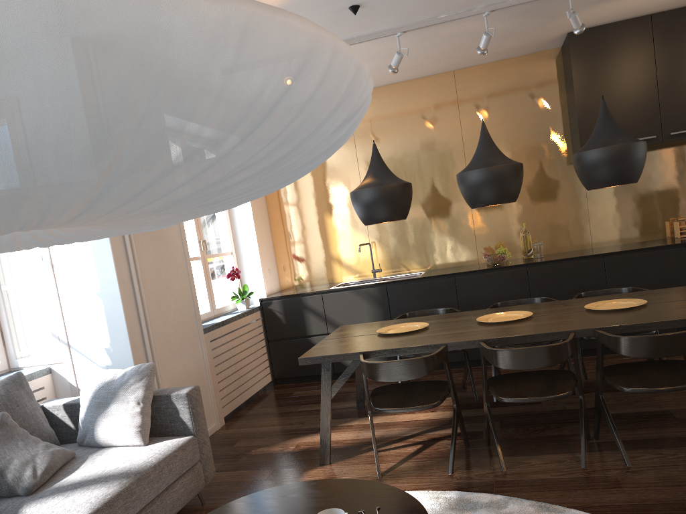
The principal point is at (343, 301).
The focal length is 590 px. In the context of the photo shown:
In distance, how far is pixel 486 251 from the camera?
233 inches

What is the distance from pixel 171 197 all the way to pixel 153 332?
3.28 meters

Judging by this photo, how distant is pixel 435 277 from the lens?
5.38 metres

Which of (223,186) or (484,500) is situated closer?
(223,186)

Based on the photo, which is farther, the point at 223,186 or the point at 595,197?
the point at 595,197

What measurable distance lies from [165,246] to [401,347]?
1967 mm

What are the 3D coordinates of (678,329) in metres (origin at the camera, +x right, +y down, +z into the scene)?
(2.27, 0.19, 4.01)

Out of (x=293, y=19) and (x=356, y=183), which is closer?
(x=293, y=19)

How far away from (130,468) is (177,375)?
1.45m

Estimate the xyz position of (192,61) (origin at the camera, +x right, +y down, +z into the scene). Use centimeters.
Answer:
(-16, -26, 63)

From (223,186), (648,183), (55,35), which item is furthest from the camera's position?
(648,183)

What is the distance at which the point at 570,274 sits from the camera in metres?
5.11

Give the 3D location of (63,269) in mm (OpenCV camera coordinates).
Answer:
(-1789, -206, 3798)

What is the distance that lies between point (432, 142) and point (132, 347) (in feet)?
11.8

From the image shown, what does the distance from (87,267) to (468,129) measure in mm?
3803

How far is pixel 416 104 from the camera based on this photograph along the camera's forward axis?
588 centimetres

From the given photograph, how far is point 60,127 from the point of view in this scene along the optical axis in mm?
620

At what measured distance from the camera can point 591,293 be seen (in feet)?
14.7

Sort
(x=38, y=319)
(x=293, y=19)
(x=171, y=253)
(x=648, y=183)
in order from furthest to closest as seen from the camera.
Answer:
1. (x=38, y=319)
2. (x=648, y=183)
3. (x=171, y=253)
4. (x=293, y=19)

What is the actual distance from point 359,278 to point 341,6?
3020 millimetres

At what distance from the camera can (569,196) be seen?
567cm

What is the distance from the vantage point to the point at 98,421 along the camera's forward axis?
318cm

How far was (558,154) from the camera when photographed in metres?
5.64
